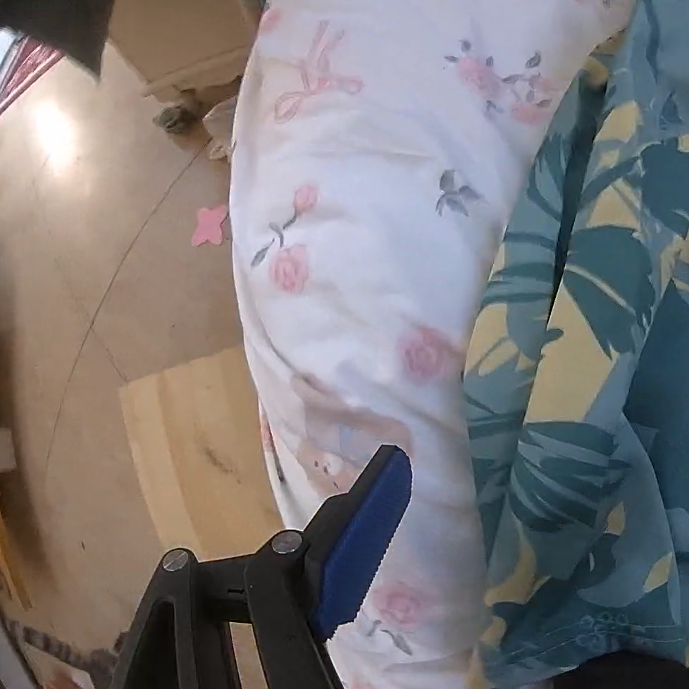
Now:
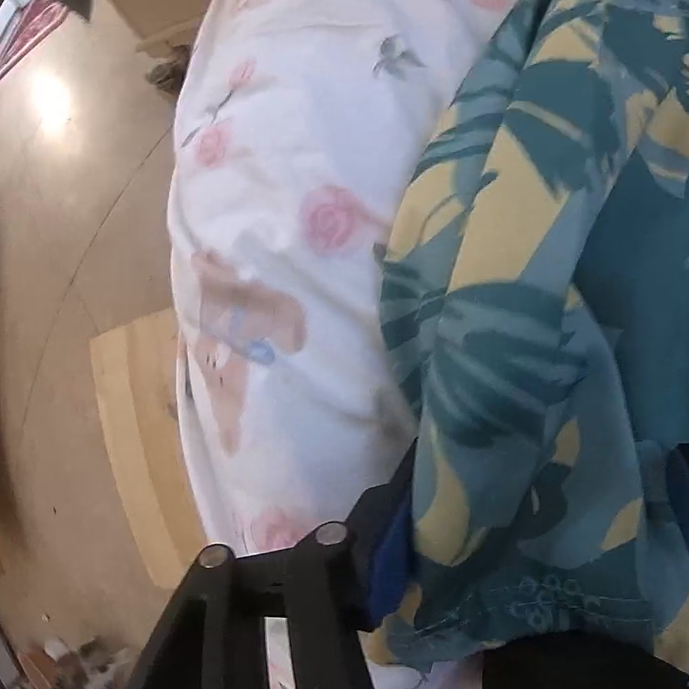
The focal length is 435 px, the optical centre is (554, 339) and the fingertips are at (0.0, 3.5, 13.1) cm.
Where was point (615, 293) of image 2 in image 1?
[650, 399]
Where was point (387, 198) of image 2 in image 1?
[461, 326]
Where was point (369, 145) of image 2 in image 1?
[445, 284]
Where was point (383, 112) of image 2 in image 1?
[452, 250]
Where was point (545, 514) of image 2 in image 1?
[598, 570]
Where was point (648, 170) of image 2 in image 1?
[676, 289]
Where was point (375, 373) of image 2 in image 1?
[468, 474]
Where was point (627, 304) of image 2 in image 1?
[660, 407]
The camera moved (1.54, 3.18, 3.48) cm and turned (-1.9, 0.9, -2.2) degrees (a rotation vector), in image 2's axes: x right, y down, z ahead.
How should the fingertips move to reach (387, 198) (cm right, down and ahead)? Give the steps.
In image 1: (461, 326)
Lens distortion: too large to triangulate
Estimated depth: about 11.5 cm
Right of the camera: about -4.8 cm
Down from the camera: about -4.1 cm
Offset = (right, down, depth) - fingertips = (-4.8, -4.1, 11.5) - (0.0, 3.5, 13.1) = (-4.8, -7.6, -1.6) cm
Is that point where the fingertips would close? no
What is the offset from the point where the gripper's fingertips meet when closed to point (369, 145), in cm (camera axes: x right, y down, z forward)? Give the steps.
In image 1: (445, 284)
Lens distortion: too large to triangulate
Estimated depth: about 11.2 cm
Right of the camera: about -5.5 cm
Down from the camera: about -5.8 cm
Offset = (right, down, depth) - fingertips = (-5.5, -5.8, 11.2) - (0.0, 3.5, 13.1) = (-5.5, -9.3, -1.9) cm
Is that point where the fingertips would close? no
